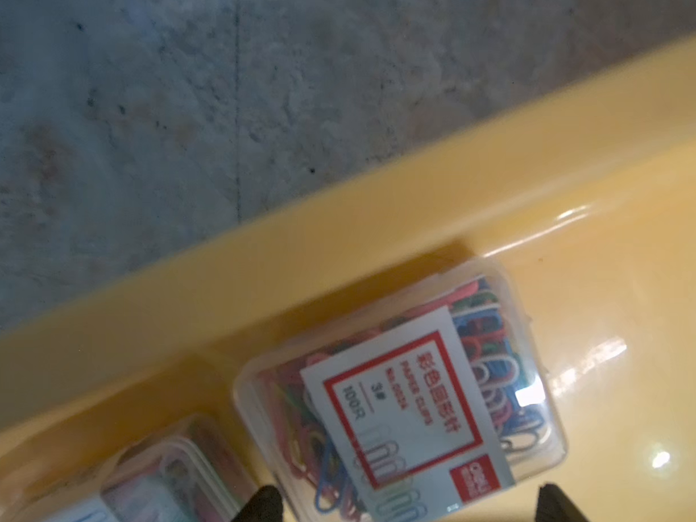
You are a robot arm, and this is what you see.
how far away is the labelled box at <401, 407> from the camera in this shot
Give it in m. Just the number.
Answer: 0.087
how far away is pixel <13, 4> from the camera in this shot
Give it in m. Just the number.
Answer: 0.108
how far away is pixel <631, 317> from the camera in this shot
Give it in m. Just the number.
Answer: 0.101
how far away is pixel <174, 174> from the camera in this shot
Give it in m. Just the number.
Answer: 0.112
